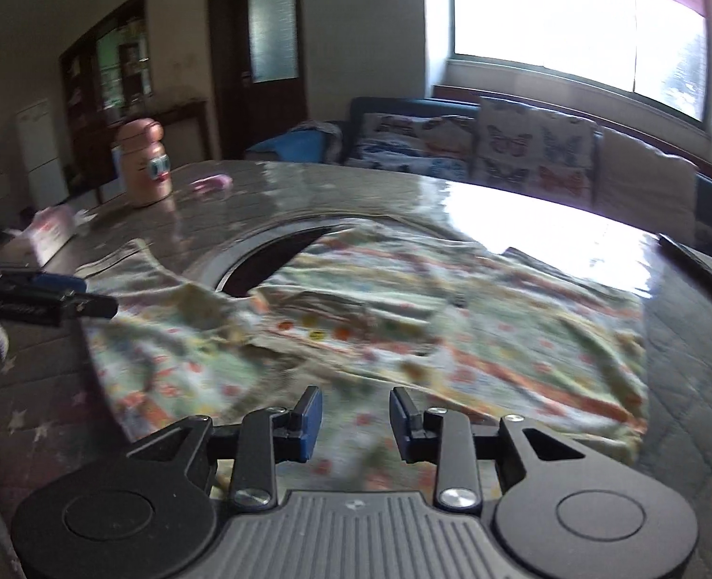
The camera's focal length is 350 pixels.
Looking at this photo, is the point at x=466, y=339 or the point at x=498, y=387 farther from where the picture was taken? My answer is the point at x=466, y=339.
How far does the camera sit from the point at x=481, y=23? About 194.1 cm from the camera.
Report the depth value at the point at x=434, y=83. It's about 190.6 cm away.
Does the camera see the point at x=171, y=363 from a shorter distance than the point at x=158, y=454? Nope.
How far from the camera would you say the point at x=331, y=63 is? The camera is 186.9 cm from the point at x=331, y=63.
